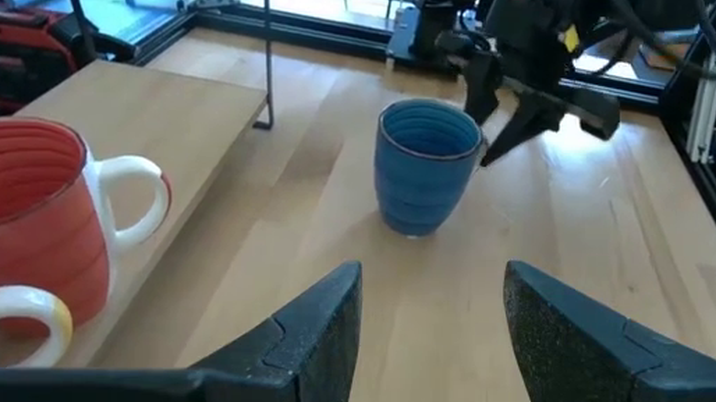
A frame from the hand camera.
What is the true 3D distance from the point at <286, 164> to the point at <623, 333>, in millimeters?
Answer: approx 437 mm
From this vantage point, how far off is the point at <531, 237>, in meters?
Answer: Around 0.431 m.
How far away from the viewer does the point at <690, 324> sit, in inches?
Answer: Around 14.5 in.
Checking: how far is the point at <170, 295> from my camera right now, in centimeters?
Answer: Its depth is about 35.5 cm.
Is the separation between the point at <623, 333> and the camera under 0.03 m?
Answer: no
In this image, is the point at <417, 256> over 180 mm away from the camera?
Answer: yes
